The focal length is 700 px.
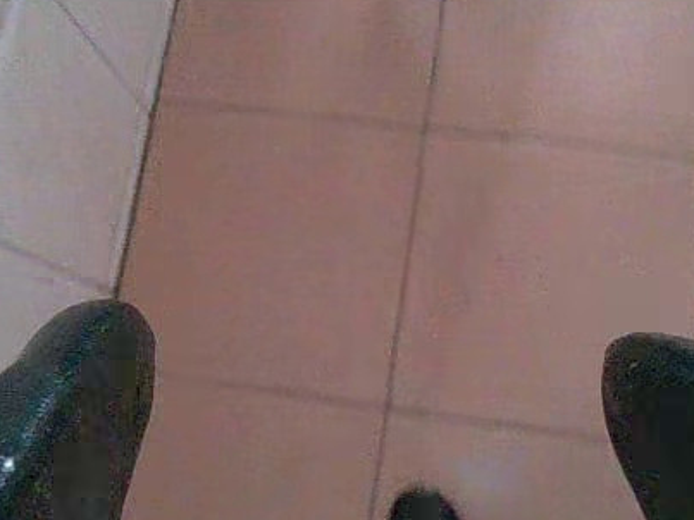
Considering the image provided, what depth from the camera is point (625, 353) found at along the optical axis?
0.098 meters

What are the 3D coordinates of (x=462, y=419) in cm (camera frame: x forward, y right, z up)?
(66.7, 11.0, -15.3)

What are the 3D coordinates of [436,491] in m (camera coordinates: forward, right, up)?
(0.653, 0.084, -0.219)

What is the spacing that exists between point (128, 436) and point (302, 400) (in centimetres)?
60.5

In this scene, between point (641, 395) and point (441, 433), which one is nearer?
point (641, 395)

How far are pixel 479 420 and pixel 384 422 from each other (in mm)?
90

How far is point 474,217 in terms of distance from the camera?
712mm

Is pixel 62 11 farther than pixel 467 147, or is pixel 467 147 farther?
pixel 467 147

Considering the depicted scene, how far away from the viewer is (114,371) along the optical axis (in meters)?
0.083

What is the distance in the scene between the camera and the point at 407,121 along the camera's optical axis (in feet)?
2.440

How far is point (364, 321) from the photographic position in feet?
2.285

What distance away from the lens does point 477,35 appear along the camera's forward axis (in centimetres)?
75.9

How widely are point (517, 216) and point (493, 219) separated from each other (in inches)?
0.94

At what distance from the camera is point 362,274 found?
708 millimetres

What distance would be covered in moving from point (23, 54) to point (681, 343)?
19.45 inches

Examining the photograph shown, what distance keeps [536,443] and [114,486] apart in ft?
2.050

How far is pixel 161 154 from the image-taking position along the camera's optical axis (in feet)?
2.482

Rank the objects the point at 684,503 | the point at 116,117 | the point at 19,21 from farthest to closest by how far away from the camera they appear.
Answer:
1. the point at 116,117
2. the point at 19,21
3. the point at 684,503

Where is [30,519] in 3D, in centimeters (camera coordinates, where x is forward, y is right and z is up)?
(6.0, -2.8, -2.3)

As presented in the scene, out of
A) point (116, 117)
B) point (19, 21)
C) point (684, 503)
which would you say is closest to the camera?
point (684, 503)

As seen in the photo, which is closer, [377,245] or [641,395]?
[641,395]

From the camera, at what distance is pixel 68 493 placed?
0.067 meters

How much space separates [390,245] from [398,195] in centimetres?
5.3
